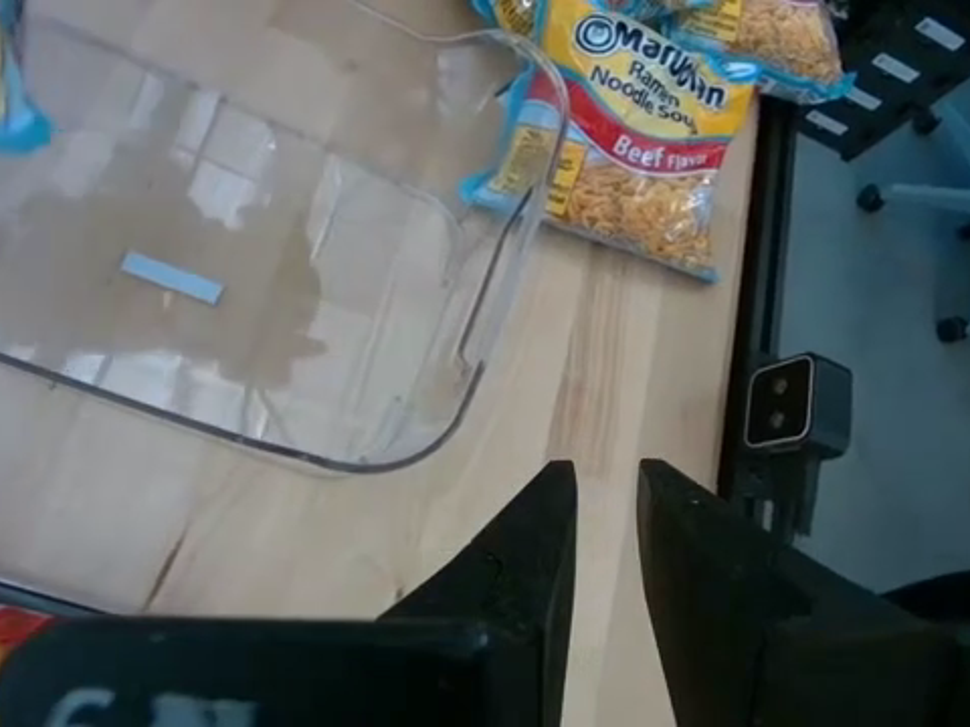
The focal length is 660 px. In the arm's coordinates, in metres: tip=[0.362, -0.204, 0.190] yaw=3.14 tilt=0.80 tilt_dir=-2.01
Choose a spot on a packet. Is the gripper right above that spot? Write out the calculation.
Packet: at (659, 97)
Where the gripper would land: (386, 562)
Error right in the image ≈ 0.103 m
Error up in the image ≈ 0.218 m
Image right, in the arm's axes = (cos(yaw), sin(yaw)) = (cos(3.14), sin(3.14)) = (-1.000, 0.002)
Image up, in the arm's axes = (-sin(yaw), cos(yaw)) = (-0.002, -1.000)
Move = error right · image right + error up · image up = 0.103 · (-1.000, 0.002) + 0.218 · (-0.002, -1.000) = (-0.103, -0.218) m
Goal = tip + move = (0.362, -0.204) + (-0.103, -0.218) = (0.259, -0.422) m
Distance to move = √((-0.103)² + (-0.218)²) = 0.241 m
Lined up (within 0.02 m)? 0.241 ≥ 0.02, so no
